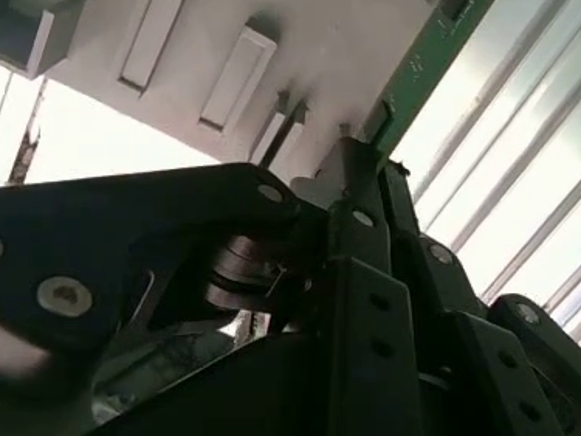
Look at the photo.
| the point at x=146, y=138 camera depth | 0.335 metres. |
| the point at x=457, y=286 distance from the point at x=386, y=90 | 0.076 metres. |
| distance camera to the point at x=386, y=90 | 0.176 metres. |
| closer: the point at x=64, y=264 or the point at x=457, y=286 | The point at x=64, y=264. |
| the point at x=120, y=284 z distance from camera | 0.082 metres. |
